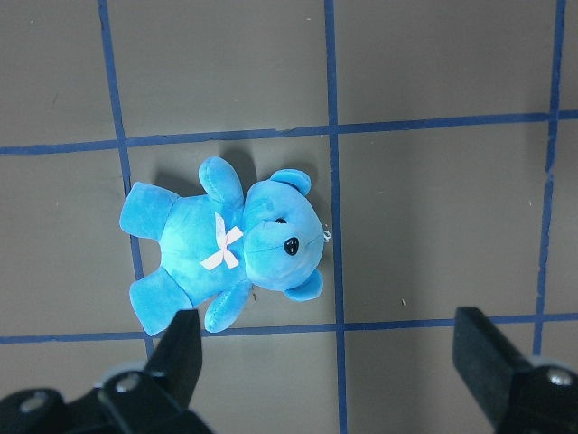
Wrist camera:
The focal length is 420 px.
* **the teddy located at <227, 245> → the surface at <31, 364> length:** 31.0 centimeters
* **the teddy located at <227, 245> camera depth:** 41.7 centimeters
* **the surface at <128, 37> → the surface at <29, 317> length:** 34.8 centimeters
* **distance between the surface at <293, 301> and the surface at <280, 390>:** 11.3 centimeters
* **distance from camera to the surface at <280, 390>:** 50.6 centimeters
